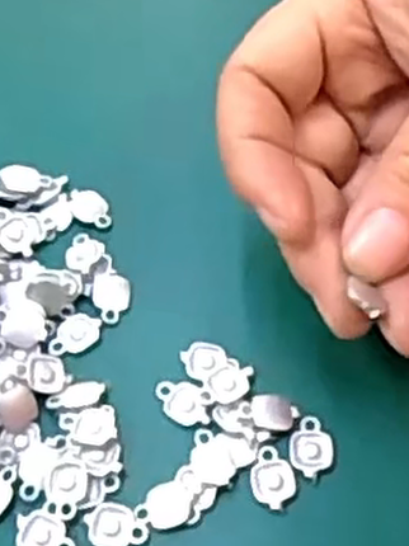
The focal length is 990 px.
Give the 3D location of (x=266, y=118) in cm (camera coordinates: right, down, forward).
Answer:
(1.4, -3.5, 22.2)

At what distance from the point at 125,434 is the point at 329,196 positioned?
0.073 metres

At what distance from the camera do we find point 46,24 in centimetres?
32.5

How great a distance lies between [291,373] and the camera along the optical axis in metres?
0.242

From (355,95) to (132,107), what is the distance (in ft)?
0.304

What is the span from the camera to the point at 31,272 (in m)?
0.257

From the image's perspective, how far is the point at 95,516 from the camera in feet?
0.738

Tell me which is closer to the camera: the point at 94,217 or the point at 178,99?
the point at 94,217

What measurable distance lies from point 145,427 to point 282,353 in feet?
0.126

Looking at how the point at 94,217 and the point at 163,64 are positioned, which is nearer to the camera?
the point at 94,217

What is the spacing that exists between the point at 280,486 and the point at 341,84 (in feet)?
0.307

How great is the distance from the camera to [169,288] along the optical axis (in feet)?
0.844

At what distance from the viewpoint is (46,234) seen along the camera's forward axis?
0.868 ft

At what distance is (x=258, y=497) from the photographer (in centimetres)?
22.7

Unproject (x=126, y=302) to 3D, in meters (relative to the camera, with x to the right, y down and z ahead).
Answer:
(-0.020, 0.007, 0.254)

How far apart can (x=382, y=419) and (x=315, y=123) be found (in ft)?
0.235

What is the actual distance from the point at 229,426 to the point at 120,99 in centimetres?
12.1

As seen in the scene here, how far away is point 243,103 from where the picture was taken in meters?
0.223

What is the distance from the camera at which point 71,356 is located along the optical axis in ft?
0.808

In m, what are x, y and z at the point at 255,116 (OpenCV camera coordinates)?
(0.012, -0.036, 0.222)
